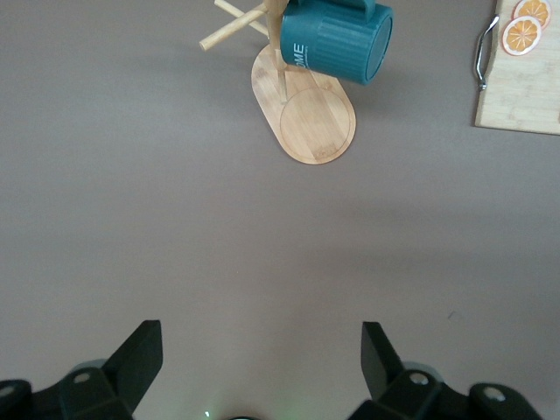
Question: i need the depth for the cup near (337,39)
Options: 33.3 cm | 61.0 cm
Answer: 33.3 cm

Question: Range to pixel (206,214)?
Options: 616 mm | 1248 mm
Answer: 616 mm

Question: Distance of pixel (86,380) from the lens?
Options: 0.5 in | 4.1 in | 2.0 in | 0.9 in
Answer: 4.1 in

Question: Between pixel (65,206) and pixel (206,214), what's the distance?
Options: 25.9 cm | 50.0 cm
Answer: 25.9 cm

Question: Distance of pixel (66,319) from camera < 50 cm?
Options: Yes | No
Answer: No

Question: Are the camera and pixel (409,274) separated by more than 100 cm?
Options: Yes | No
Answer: No

